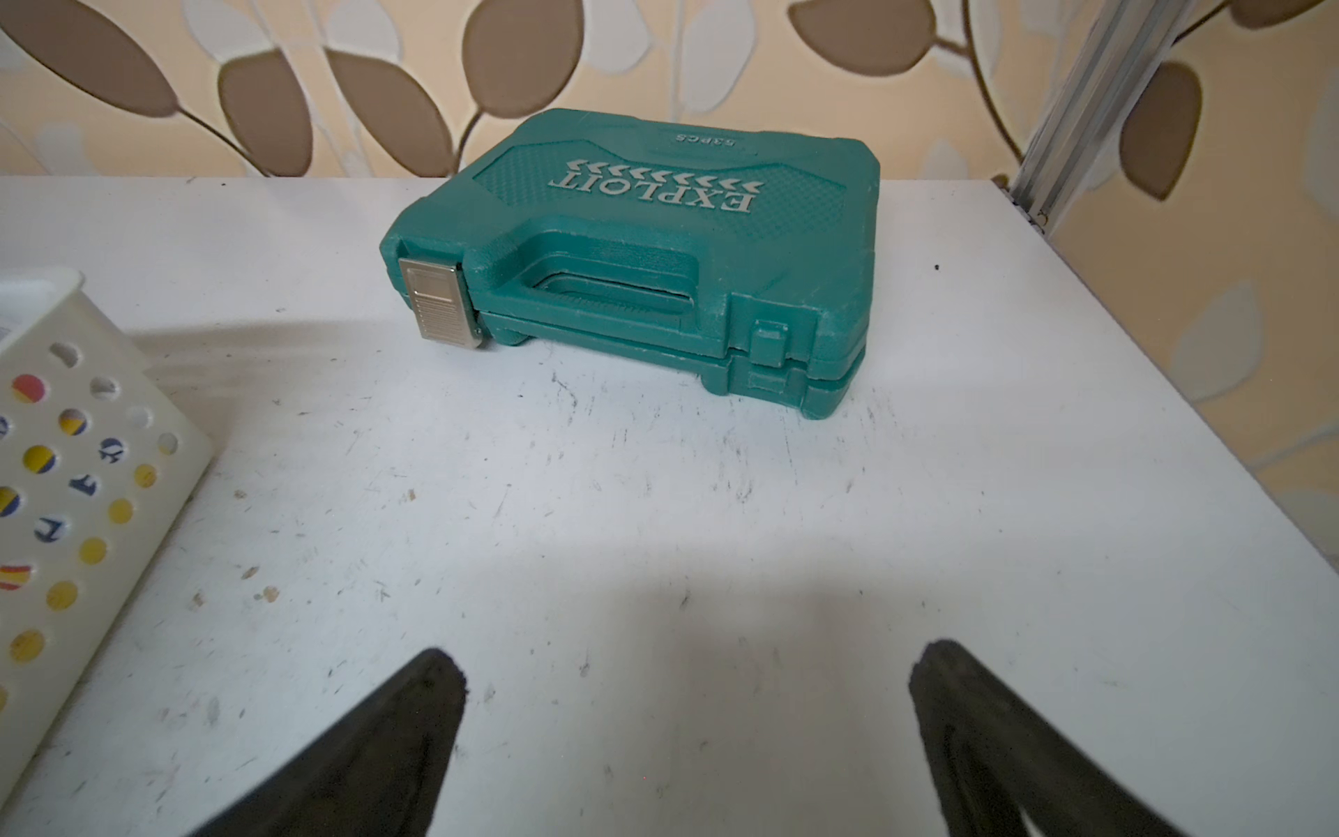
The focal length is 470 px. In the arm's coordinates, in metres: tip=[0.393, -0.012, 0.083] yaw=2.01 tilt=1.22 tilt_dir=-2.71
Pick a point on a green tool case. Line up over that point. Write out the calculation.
Green tool case: pixel (671, 245)
Spot straight below the gripper: (679, 751)
Offset right in the picture: about -0.004 m
Offset up in the picture: about 0.181 m
Picture right, in the arm's axes = (cos(yaw), sin(yaw)) = (cos(2.01), sin(2.01)) = (-0.425, 0.905)
Picture up, in the arm's axes = (-sin(yaw), cos(yaw)) = (-0.905, -0.425)
Move = offset right * picture right + offset up * picture up = -0.004 * (-0.425, 0.905) + 0.181 * (-0.905, -0.425) = (-0.162, -0.081) m
New position = tip + move = (0.393, -0.012) + (-0.162, -0.081) = (0.231, -0.093) m
Distance to move = sqrt((-0.162)^2 + (-0.081)^2) = 0.181 m
Lined up before the move (within 0.02 m)? 0.181 >= 0.02, so no
